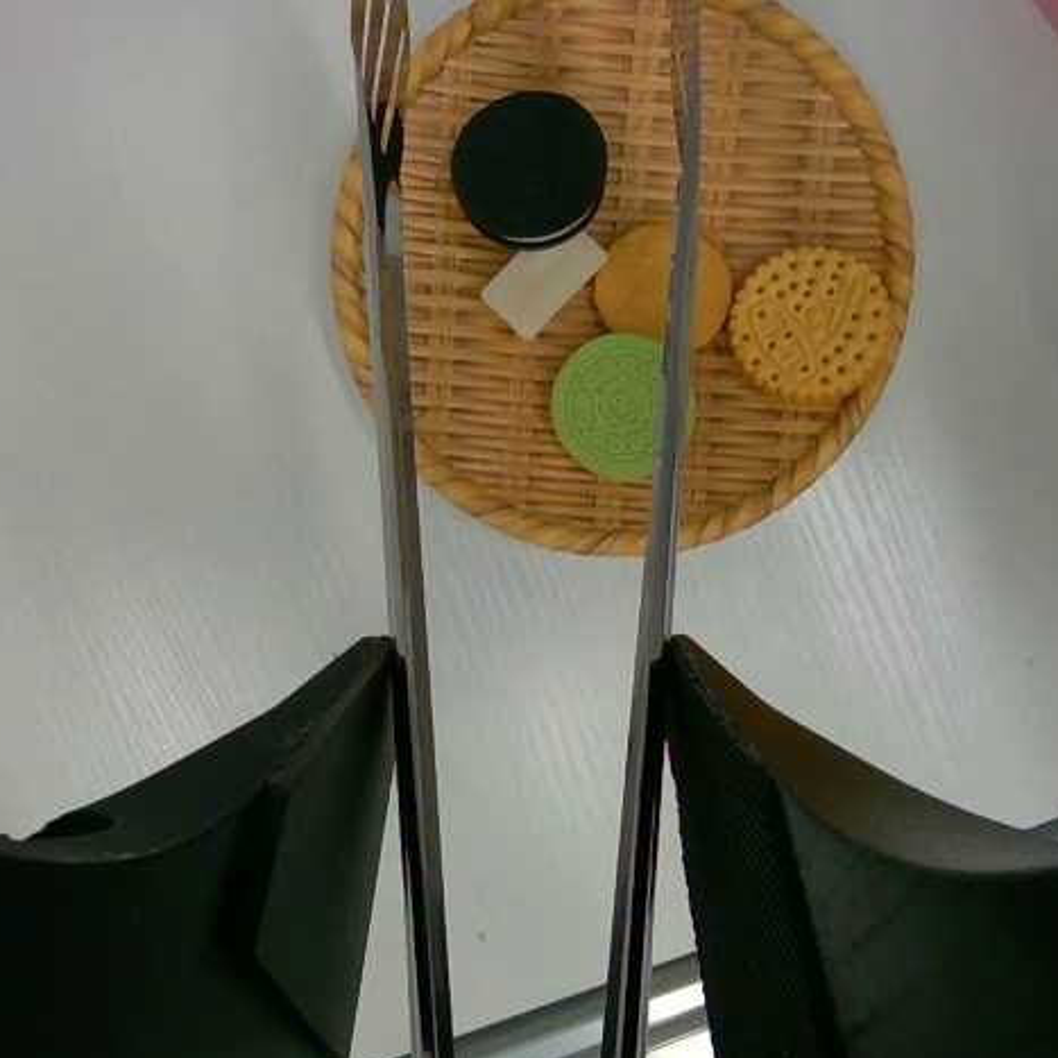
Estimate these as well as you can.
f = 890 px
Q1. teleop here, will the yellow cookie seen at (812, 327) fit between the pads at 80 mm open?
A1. Yes

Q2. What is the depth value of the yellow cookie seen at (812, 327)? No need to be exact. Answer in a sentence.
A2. Seen from the camera, the yellow cookie seen at (812, 327) lies at a depth of 27 cm.

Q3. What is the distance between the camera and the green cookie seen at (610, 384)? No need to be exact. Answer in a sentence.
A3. The distance between the lens and the green cookie seen at (610, 384) is 27 cm.

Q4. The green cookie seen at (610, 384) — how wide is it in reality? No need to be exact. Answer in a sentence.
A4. The physical width of the green cookie seen at (610, 384) comes out to 3 cm.

